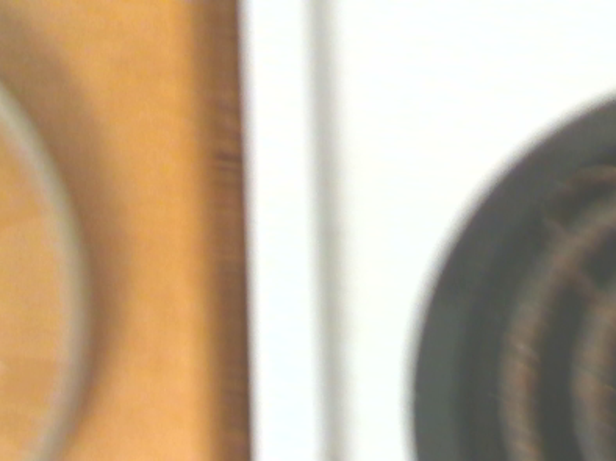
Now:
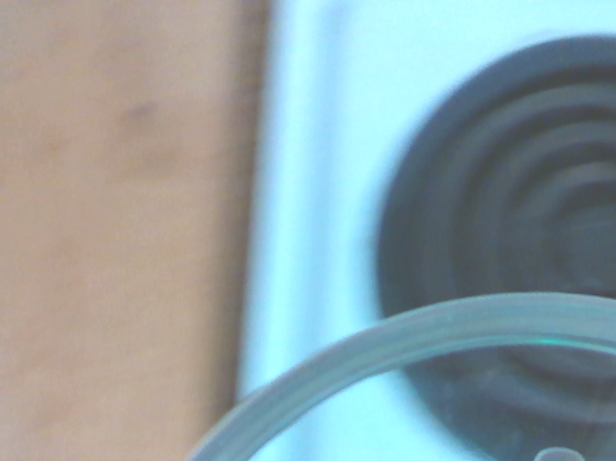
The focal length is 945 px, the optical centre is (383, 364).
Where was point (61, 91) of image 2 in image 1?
out of view
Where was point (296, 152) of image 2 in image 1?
out of view
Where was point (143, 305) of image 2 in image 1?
out of view
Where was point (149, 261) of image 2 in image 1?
out of view
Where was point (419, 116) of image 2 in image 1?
out of view
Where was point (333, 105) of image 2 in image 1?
out of view
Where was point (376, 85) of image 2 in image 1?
out of view
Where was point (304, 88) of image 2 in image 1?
out of view
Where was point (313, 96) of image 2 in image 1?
out of view
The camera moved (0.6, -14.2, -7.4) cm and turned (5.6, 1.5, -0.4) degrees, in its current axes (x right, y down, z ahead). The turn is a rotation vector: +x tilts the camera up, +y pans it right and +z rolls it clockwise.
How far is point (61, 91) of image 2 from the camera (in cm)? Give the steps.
Same point in image 1: out of view, so can't triangulate
Depth ≈ 38.2 cm
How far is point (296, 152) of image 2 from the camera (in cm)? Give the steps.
Same point in image 1: out of view, so can't triangulate
Depth ≈ 37.8 cm
